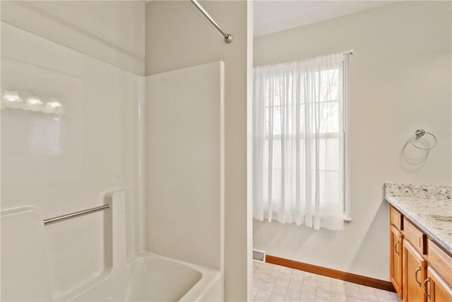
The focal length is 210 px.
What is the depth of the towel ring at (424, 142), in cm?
194.2
